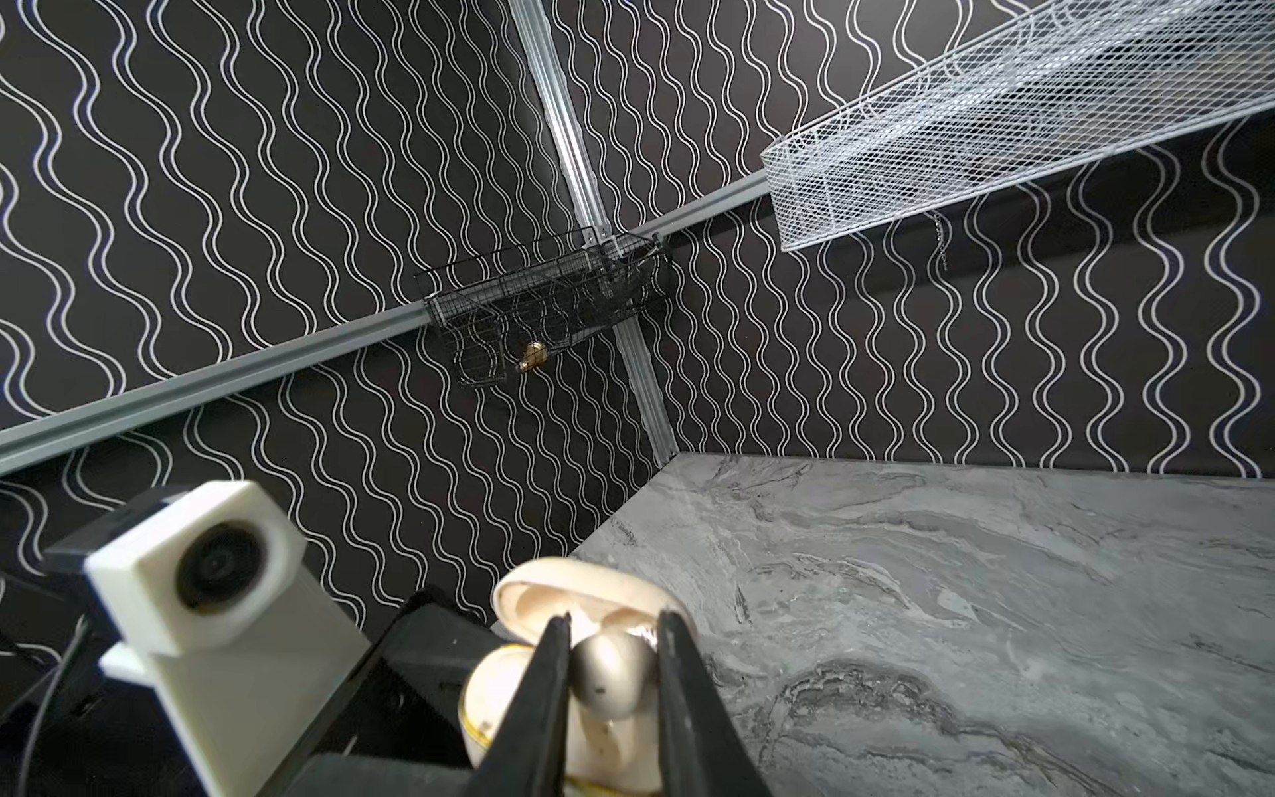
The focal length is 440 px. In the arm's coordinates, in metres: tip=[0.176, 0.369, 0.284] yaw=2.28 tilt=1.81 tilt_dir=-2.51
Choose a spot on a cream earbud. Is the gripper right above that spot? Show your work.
Cream earbud: pixel (611, 666)
Going straight down, the gripper lands at: (609, 641)
Error right in the picture ≈ 0.000 m
Error up in the picture ≈ -0.006 m
Picture right, in the arm's axes = (cos(yaw), sin(yaw)) = (cos(2.28), sin(2.28)) = (-0.651, 0.759)
Picture up, in the arm's axes = (-sin(yaw), cos(yaw)) = (-0.759, -0.651)
Move = error right · picture right + error up · picture up = 0.000 · (-0.651, 0.759) + (-0.006) · (-0.759, -0.651) = (0.005, 0.004) m
Goal = tip + move = (0.176, 0.369) + (0.005, 0.004) = (0.181, 0.373) m
Distance to move = √(0.005² + 0.004²) = 0.006 m
Lined up (within 0.02 m)? 0.006 < 0.02, so yes
